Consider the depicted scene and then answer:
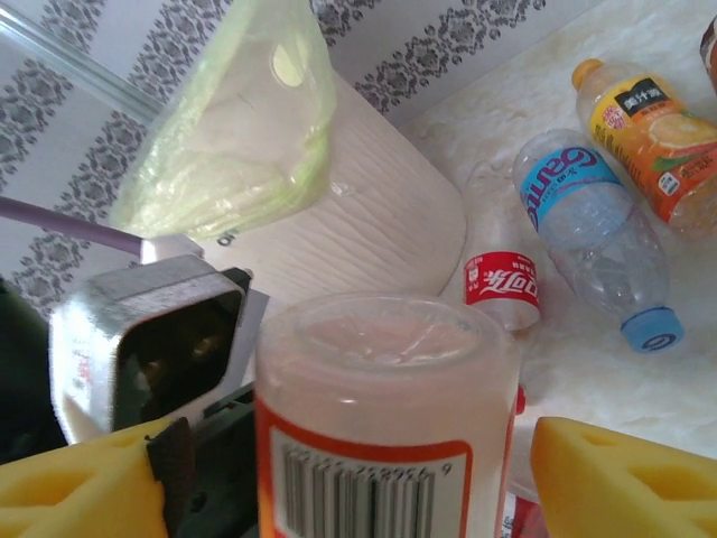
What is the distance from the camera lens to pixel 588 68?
39.4 cm

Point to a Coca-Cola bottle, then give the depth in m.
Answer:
(500, 287), 0.351 m

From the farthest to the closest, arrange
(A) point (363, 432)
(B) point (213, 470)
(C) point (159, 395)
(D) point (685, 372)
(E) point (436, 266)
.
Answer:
1. (E) point (436, 266)
2. (D) point (685, 372)
3. (B) point (213, 470)
4. (C) point (159, 395)
5. (A) point (363, 432)

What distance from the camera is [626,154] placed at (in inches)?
12.71

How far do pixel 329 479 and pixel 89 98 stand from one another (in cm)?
88.3

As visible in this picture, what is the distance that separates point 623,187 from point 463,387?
31.3 centimetres

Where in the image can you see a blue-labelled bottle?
(589, 225)

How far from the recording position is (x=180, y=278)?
0.414 ft

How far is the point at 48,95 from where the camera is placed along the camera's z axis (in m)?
0.712

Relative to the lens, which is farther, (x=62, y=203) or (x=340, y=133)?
(x=62, y=203)

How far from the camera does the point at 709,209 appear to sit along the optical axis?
0.921 feet

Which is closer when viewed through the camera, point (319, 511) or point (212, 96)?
point (319, 511)

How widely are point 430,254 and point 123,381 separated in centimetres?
37.3

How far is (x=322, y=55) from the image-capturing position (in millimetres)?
349

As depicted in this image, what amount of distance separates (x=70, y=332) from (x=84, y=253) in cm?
69.9

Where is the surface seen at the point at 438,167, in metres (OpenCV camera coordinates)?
(0.107, -0.142, 0.591)

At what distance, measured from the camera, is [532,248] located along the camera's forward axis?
1.355 feet

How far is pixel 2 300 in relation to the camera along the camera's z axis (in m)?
0.163

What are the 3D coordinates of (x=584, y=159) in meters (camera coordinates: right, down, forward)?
(0.173, -0.088, 0.336)
